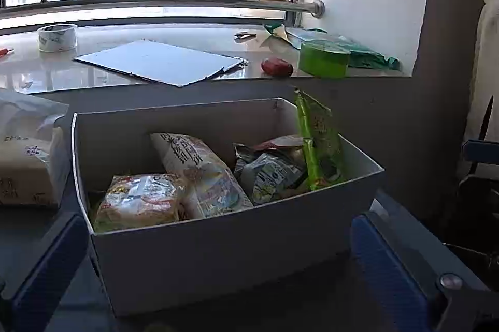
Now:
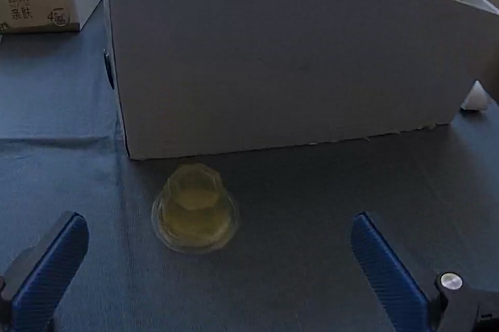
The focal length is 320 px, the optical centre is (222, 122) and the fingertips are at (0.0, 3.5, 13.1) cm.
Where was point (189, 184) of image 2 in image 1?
out of view
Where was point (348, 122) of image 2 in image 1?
[259, 276]
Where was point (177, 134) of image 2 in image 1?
[145, 302]
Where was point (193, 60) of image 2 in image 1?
[148, 270]
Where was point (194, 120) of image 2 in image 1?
[154, 295]
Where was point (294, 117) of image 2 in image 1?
[219, 282]
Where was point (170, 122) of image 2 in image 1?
[139, 297]
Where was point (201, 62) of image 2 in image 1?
[153, 271]
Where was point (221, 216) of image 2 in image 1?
out of view
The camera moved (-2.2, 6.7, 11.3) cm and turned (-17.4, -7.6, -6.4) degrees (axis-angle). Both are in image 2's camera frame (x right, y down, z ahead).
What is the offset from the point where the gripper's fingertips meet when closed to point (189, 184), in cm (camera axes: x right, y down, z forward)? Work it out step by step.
Same point in image 1: out of view, so can't triangulate
Depth ≈ 15.7 cm
Right of the camera = (x - centre x) · depth / focal length = (189 - 222) · 15.7 / 320 = -1.6 cm
Down from the camera = (y - centre y) · depth / focal length = (184 - 122) · 15.7 / 320 = 3.0 cm
From the fingertips = (right, down, depth) - fingertips = (-1.6, 3.0, 15.7) - (0.0, 3.5, 13.1) = (-1.6, -0.5, 2.6) cm
If I closed now, would that point be between the fingertips? no
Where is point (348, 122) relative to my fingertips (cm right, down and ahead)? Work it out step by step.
Same point in image 1: (259, 276)
Lens distortion: too large to triangulate
Depth ≈ 20.7 cm
Right of the camera ≈ 8.7 cm
Down from the camera ≈ 0.0 cm
From the fingertips = (right, down, depth) - fingertips = (8.7, 0.0, 20.7) - (0.0, 3.5, 13.1) = (8.7, -3.5, 7.6) cm
If I closed now, would that point be between the fingertips? no
